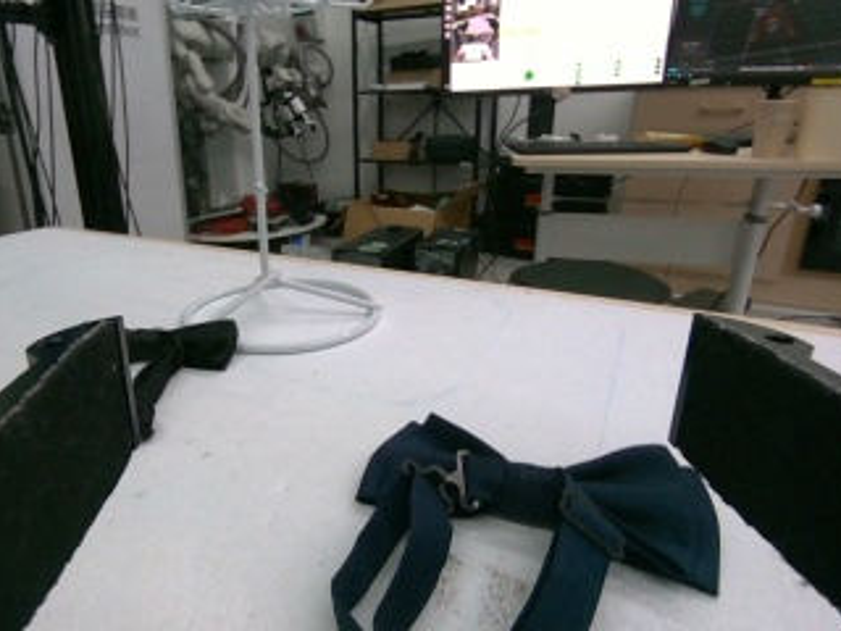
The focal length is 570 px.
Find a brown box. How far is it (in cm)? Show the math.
Location: (424, 211)
Opposite edges: (346, 219), (472, 208)
Span in the image = √((472 − 346)² + (219 − 208)²) = 126 px
Physical span ≈ 61.4 cm
Depth = focal length × physical span / span in the image = 570 × 61.4 / 126 = 277.8 cm
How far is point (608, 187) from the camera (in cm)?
240.6
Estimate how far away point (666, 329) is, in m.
0.361
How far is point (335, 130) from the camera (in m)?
3.432
